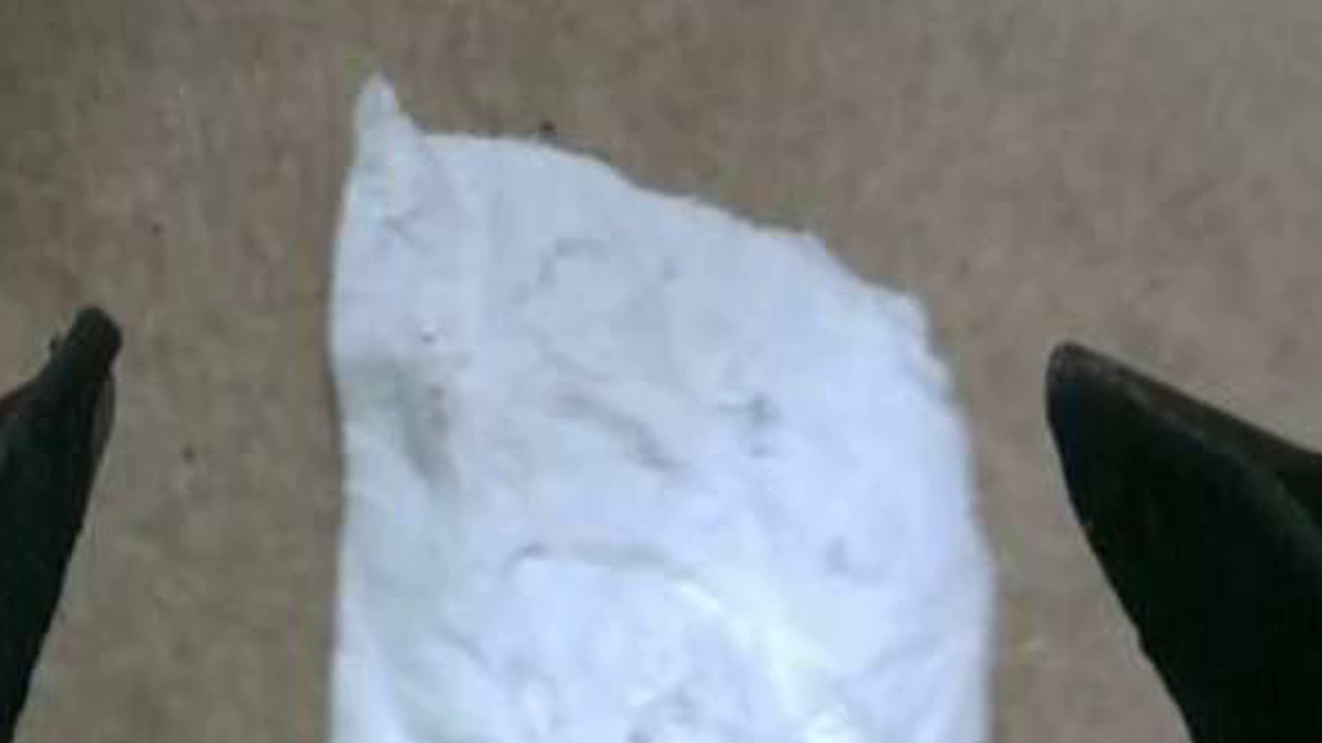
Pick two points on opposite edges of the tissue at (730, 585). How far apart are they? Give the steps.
Physical size ≈ 11.6 cm
Endpoints: (335, 585), (995, 585)
Size in the image = 995 − 335 = 660 px
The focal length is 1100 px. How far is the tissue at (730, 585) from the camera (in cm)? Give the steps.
Distance from the camera = focal length × physical size ÷ size in the image = 1100 × 11.6 ÷ 660 = 19.3 cm
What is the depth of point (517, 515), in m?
0.182
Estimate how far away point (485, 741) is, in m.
0.165
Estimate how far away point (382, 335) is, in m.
0.192
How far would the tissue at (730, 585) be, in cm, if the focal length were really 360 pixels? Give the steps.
Distance from the camera = focal length × physical size ÷ size in the image = 360 × 11.6 ÷ 660 = 6.3 cm
